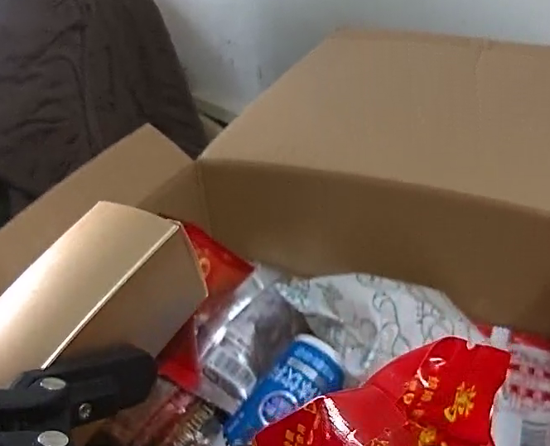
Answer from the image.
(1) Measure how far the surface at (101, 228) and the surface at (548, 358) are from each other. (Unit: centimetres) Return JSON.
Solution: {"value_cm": 23.2}
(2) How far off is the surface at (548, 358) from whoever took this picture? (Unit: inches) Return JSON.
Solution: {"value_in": 9.5}
